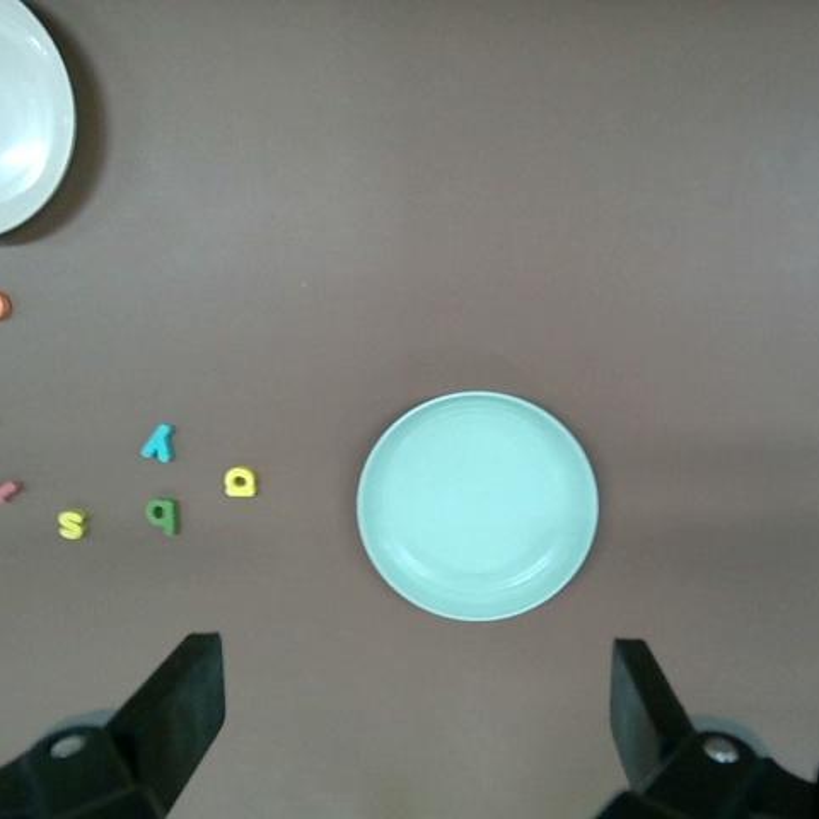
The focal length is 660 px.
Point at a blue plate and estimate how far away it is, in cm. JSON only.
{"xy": [480, 495], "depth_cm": 56.8}
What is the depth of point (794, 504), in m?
0.56
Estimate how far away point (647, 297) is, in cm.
53.9
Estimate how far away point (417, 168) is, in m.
0.53
